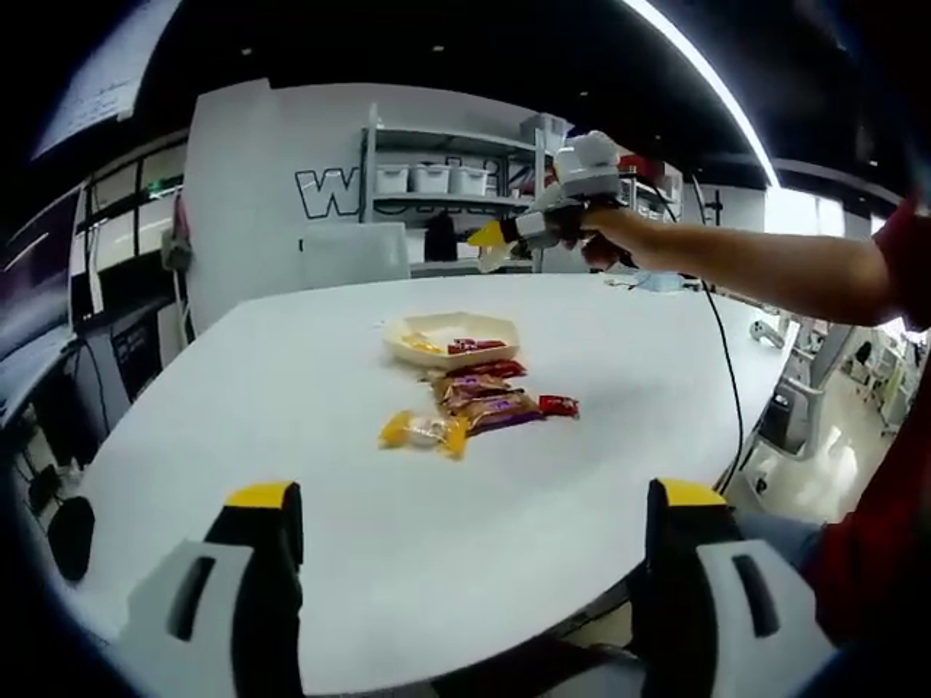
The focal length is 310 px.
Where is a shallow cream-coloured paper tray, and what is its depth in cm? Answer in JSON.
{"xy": [444, 327], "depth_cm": 55.6}
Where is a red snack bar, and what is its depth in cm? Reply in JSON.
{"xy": [557, 406], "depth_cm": 31.9}
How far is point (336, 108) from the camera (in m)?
1.928
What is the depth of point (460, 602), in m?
0.128
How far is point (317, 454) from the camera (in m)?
0.241
